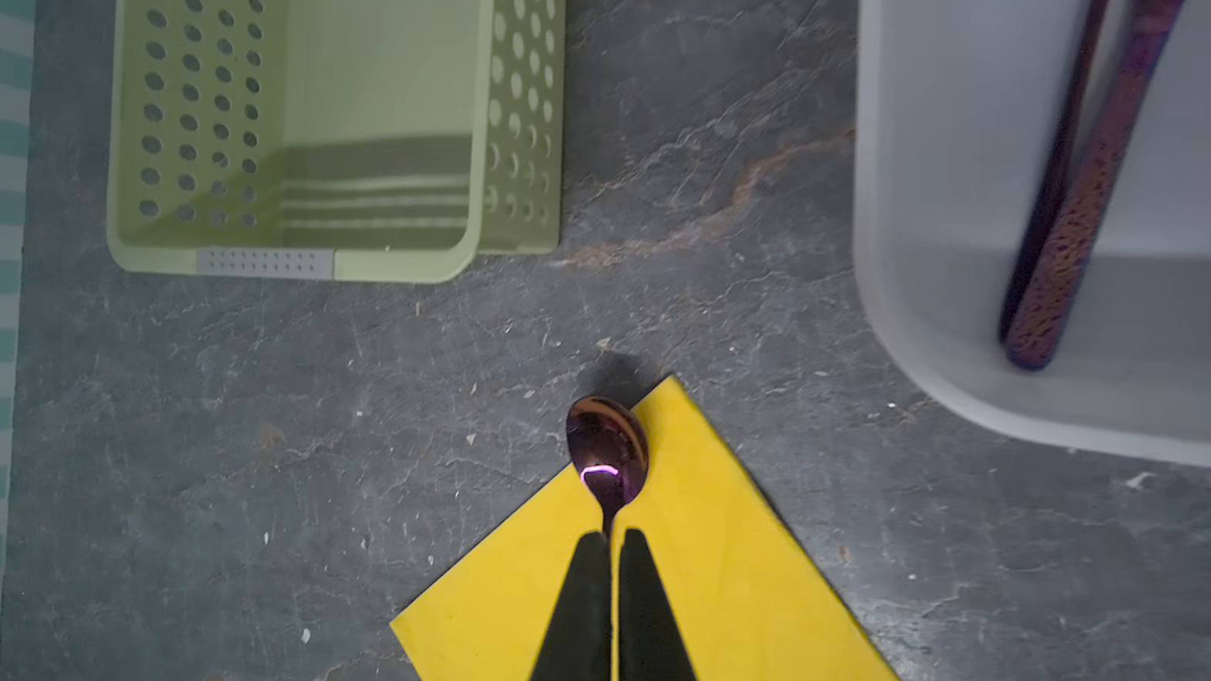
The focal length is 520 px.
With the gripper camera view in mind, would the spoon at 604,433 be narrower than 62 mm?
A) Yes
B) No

A

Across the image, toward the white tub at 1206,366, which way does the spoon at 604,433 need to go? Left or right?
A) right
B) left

A

